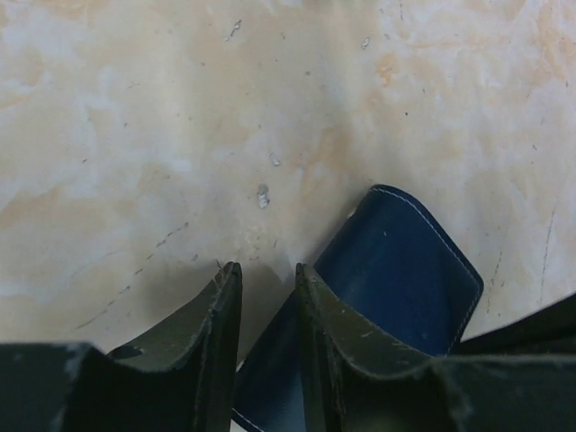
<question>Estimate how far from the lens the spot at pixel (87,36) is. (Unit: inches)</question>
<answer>Close to 5.3 inches.</answer>
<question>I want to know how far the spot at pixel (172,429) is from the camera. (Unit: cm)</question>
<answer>Close to 5.5 centimeters.</answer>
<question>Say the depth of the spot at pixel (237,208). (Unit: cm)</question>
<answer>I'd estimate 15.5 centimeters.</answer>
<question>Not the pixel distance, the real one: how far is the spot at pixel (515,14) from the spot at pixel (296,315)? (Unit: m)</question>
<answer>I'd say 0.206 meters.</answer>
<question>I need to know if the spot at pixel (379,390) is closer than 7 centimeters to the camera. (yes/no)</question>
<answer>yes</answer>
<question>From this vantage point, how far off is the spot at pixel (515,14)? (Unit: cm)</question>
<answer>Depth: 23.3 centimeters.</answer>
